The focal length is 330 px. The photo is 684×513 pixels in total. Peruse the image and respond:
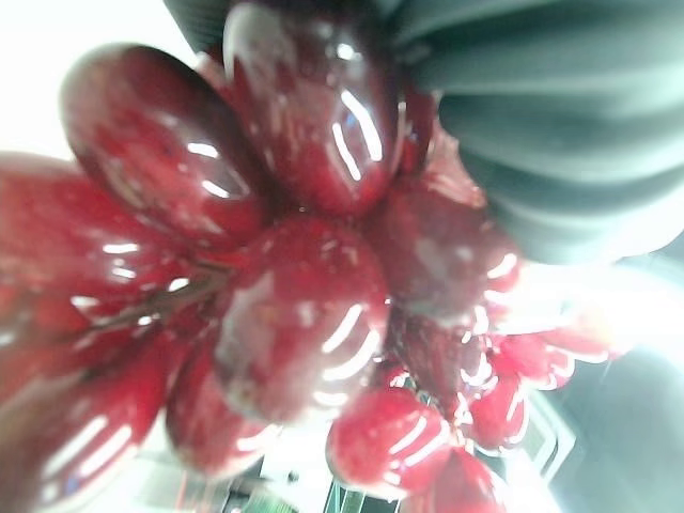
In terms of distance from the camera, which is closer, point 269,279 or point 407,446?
point 269,279

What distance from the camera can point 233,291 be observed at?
6.0 cm

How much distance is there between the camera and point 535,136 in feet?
0.173

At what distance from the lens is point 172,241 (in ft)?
0.207

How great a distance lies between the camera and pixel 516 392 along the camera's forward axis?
103 mm

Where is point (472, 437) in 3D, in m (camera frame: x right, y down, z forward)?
(0.039, 0.052, 0.107)

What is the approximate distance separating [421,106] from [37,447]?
0.285 ft

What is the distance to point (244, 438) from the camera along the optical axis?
0.225ft

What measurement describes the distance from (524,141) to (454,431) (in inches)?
2.74

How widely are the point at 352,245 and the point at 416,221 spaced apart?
0.014m

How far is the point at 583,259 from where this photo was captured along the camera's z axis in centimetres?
6.4

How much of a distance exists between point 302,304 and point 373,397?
0.042 meters

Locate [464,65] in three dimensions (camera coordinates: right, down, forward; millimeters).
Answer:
(18, -32, 52)

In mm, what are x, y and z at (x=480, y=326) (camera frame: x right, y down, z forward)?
(26, 10, 67)

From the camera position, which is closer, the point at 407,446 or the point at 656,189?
the point at 656,189

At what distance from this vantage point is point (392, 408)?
8.3 centimetres

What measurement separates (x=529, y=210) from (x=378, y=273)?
0.029 metres

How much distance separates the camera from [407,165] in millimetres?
70

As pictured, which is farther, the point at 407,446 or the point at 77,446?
the point at 407,446

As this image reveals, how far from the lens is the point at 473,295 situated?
2.49 inches

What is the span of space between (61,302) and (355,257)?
0.175 ft
